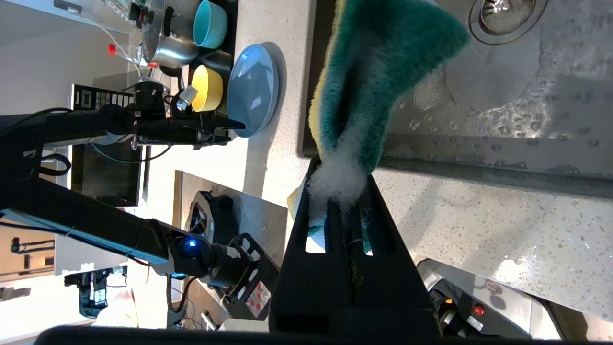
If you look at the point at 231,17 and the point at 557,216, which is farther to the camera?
the point at 231,17

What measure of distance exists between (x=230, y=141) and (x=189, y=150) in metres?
0.283

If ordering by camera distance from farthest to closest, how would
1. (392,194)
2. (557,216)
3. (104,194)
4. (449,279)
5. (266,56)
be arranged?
(104,194) > (449,279) > (266,56) > (392,194) > (557,216)

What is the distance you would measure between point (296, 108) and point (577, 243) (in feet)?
1.484

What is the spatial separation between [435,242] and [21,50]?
1.758 meters

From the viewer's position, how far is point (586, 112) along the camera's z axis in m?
0.428

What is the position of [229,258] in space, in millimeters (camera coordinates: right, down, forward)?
(-169, 187, 674)

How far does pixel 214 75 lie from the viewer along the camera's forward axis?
813 millimetres

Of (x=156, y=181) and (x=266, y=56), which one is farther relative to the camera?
(x=156, y=181)

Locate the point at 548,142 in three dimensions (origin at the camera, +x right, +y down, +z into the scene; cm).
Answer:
(36.3, -4.6, 46.2)

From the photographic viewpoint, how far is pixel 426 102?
610 mm

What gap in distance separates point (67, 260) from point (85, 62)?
987 millimetres

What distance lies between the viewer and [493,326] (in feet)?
2.837

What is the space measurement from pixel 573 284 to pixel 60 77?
1.843 m

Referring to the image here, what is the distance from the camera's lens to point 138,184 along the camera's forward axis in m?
1.395

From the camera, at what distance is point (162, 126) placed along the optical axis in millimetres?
602

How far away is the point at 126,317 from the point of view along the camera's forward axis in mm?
1601

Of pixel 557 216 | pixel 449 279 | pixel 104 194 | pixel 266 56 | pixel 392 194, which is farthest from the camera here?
pixel 104 194

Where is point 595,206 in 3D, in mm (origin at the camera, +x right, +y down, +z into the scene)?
(258, 30, 274)

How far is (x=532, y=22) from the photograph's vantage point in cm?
47.7

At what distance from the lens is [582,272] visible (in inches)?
10.97

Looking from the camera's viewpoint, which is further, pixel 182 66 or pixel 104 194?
pixel 104 194

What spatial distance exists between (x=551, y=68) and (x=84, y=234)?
30.04 inches
